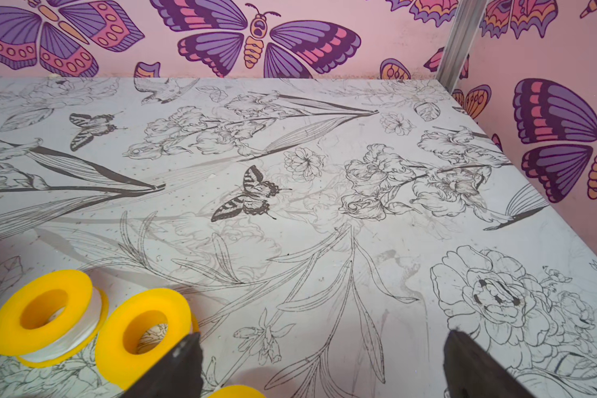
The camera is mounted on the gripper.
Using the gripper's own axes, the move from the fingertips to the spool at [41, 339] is 19 centimeters left, 7 centimeters down and 6 centimeters forward.
